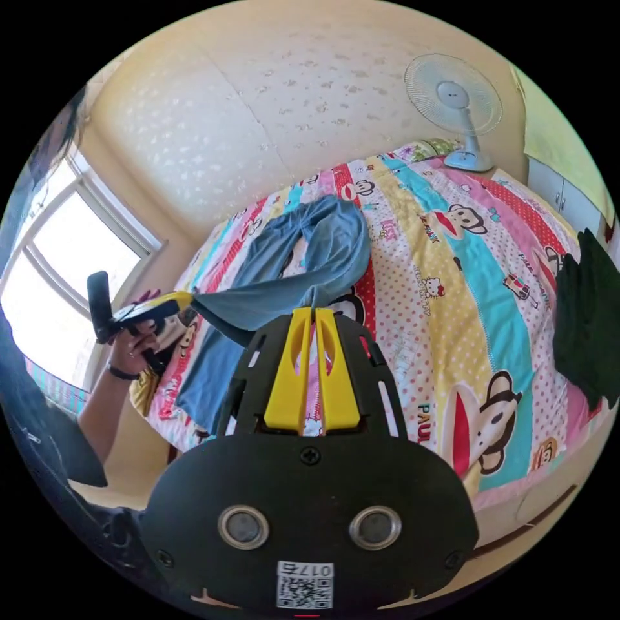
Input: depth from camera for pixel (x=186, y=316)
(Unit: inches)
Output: 26.7 inches
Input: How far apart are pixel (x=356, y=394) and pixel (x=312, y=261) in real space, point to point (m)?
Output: 0.443 meters
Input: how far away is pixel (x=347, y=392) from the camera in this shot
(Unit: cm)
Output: 6.9 centimeters
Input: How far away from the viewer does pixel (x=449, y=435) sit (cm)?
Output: 17.5 centimeters
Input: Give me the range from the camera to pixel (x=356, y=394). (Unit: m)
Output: 0.068 meters
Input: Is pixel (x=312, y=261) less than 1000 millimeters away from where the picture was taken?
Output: yes
